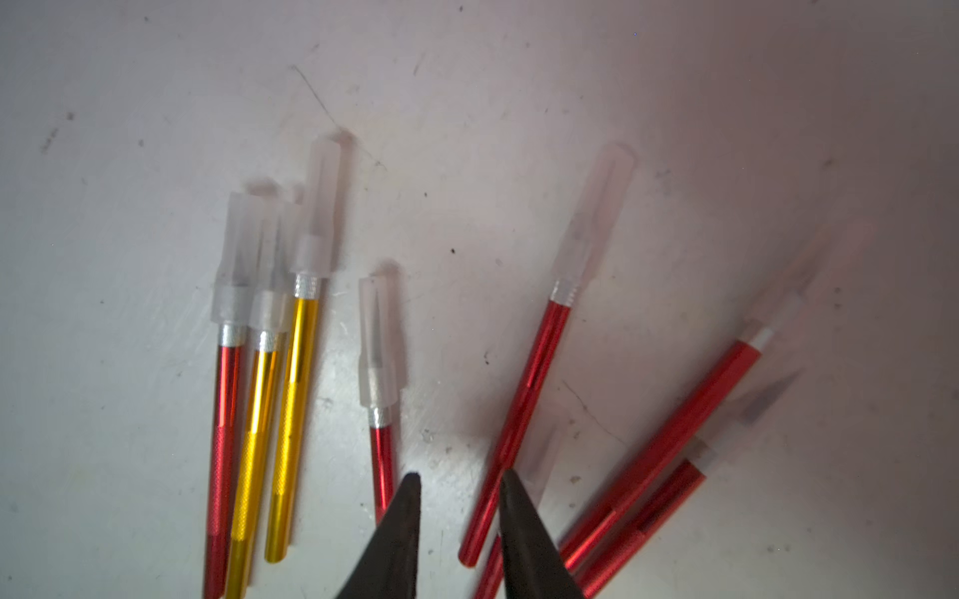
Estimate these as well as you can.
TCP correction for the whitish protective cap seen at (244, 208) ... 76 mm to the left; 62 mm up
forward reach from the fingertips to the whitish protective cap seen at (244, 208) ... 53 mm
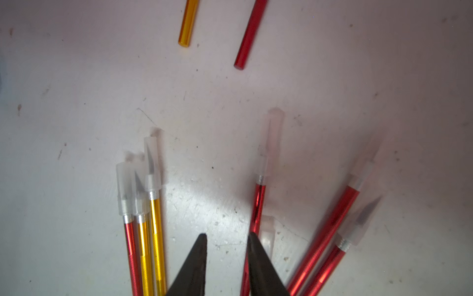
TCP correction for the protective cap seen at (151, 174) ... 65 mm to the left; 8 mm up
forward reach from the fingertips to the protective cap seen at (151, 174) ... 51 mm
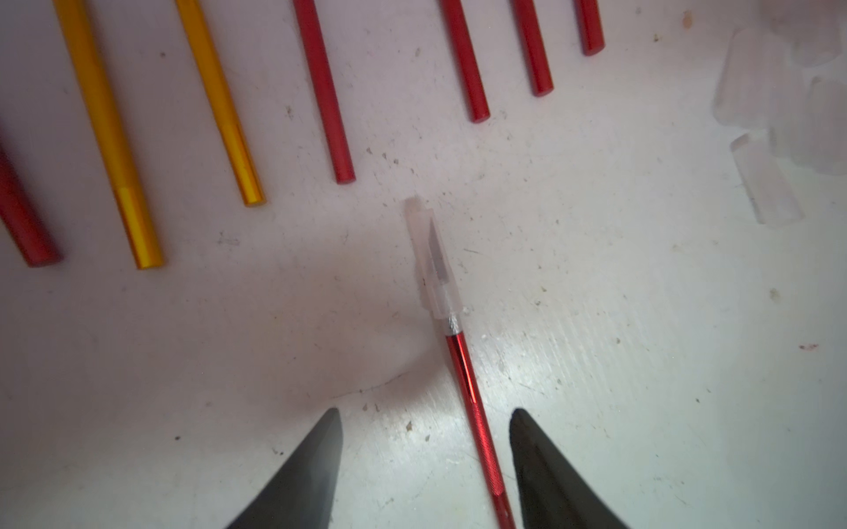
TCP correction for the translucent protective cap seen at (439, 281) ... 6 mm to the right; 26 mm up
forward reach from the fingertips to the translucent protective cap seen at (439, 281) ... 42 mm
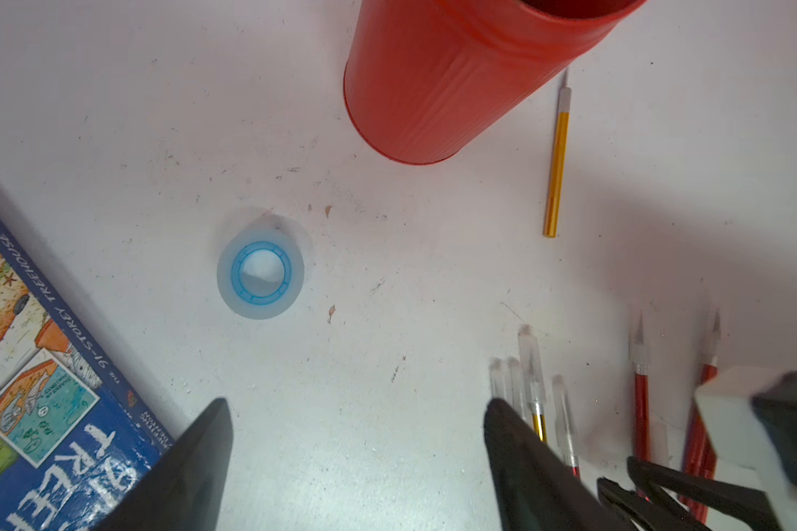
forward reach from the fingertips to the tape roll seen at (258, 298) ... 109 mm
